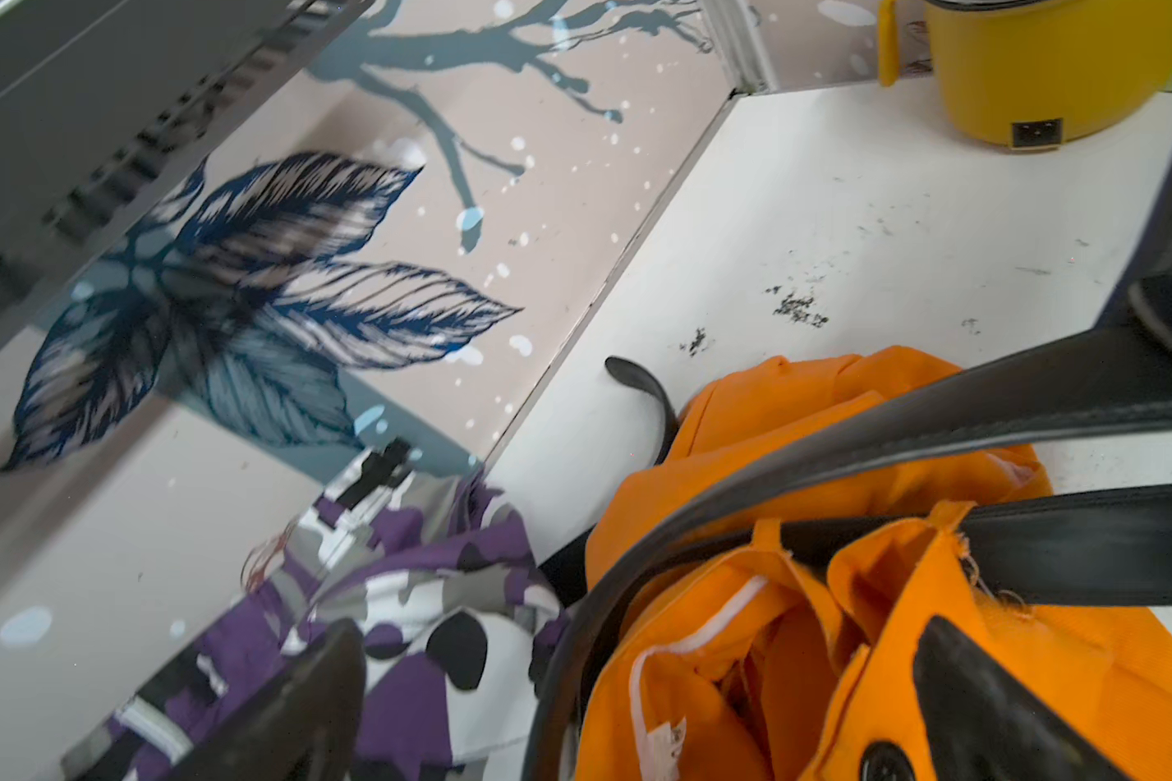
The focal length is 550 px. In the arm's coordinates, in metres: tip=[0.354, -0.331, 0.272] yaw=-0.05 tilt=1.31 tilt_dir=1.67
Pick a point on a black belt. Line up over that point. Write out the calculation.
Black belt: pixel (962, 406)
Going straight down, the gripper lands at: (830, 766)
Error right in the picture ≈ 0.065 m
Error up in the picture ≈ 0.039 m
Picture right, in the arm's axes = (cos(yaw), sin(yaw)) = (cos(-0.05), sin(-0.05)) = (0.999, -0.050)
Picture up, in the arm's axes = (-sin(yaw), cos(yaw)) = (0.050, 0.999)
Move = error right · picture right + error up · picture up = 0.065 · (0.999, -0.050) + 0.039 · (0.050, 0.999) = (0.067, 0.036) m
New position = tip + move = (0.354, -0.331) + (0.067, 0.036) = (0.421, -0.295) m
Distance to move = √(0.067² + 0.036²) = 0.076 m
Lined up before the move (within 0.02 m)? 0.076 ≥ 0.02, so no
